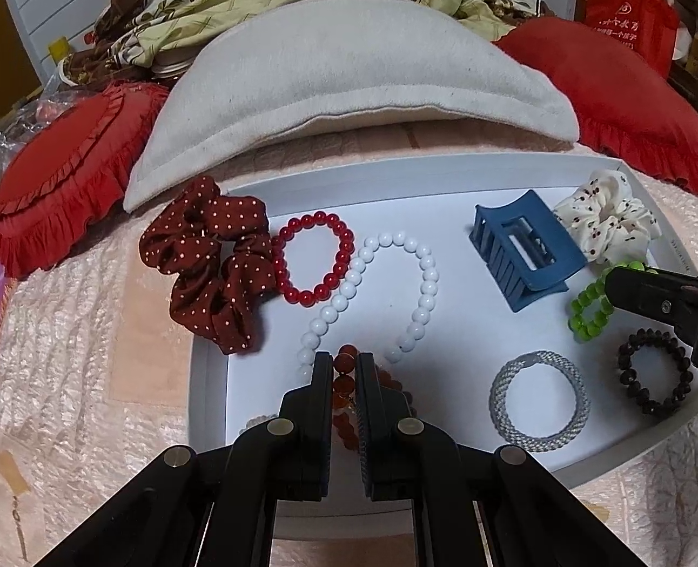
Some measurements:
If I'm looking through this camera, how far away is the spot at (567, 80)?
27.6cm.

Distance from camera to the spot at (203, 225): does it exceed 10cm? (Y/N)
Y.

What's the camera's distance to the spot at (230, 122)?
23.6cm.

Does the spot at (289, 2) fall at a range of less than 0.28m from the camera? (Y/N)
N.

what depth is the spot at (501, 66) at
21.7cm.

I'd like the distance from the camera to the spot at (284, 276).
20.4cm.

